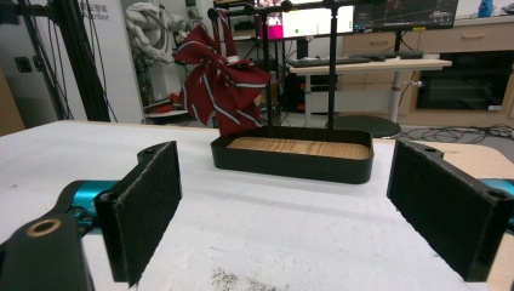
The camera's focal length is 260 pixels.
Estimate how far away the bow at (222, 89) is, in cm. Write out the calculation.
Physical span ≈ 14.9 cm
Edge pixels: (182, 42), (255, 127)
Apparent span = √((255 - 182)² + (127 - 42)²) = 112 px
Distance = focal length · physical span / apparent span = 260 · 14.9 / 112 = 34.6 cm
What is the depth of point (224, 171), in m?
0.339
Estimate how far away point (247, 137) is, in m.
0.412
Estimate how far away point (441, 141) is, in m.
1.983
